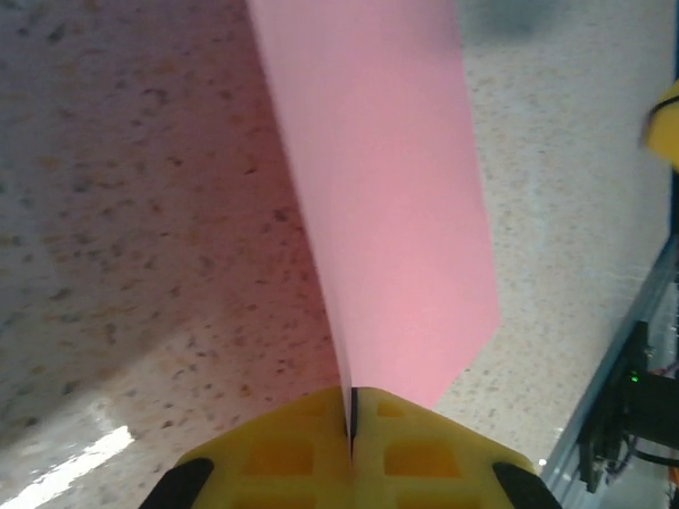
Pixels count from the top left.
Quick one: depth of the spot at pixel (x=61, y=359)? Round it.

Close to 4in.

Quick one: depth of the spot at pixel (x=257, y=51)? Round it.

Close to 5in.

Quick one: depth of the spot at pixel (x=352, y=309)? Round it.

Close to 6in.

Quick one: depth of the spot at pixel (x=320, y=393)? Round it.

Close to 3in.

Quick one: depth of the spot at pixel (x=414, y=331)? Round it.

Close to 7in.

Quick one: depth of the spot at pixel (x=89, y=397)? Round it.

Close to 4in.

